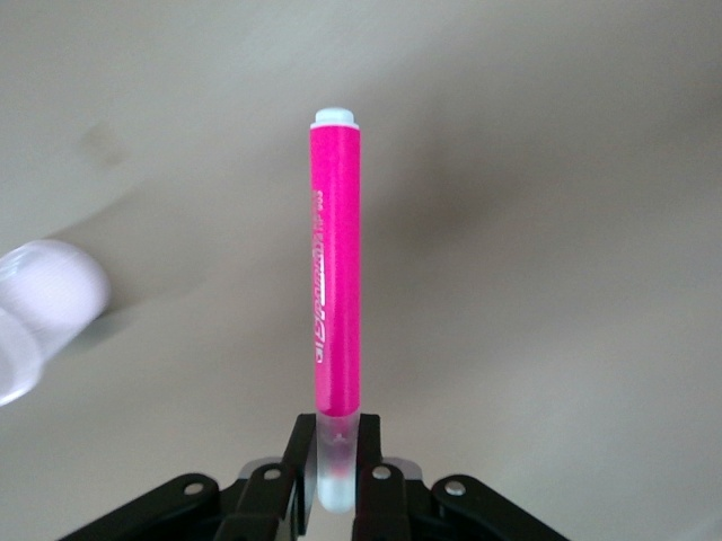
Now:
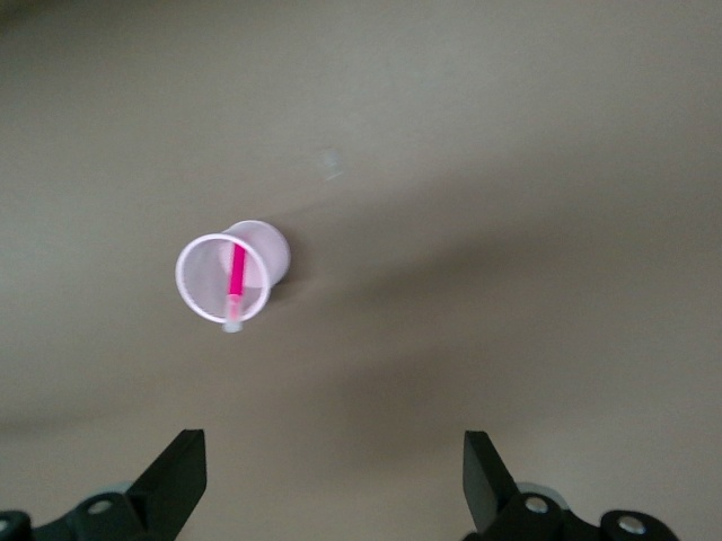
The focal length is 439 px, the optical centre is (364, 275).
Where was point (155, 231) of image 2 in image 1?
out of view
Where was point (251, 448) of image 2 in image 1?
hidden
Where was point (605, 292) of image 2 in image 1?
[522, 261]
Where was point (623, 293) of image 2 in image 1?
[546, 259]
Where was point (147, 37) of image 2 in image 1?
out of view
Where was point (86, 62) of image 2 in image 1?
out of view
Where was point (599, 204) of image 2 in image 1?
[493, 145]
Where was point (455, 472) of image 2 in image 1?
hidden
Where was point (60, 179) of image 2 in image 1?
out of view
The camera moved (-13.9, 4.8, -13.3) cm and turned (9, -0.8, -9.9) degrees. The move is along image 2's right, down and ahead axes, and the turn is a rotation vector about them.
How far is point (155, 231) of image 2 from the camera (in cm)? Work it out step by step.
Same point in image 1: out of view, so can't triangulate
Estimated depth ≈ 50.8 cm
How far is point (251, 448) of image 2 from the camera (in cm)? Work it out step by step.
Same point in image 1: hidden, so can't triangulate
Estimated depth ≈ 58.8 cm
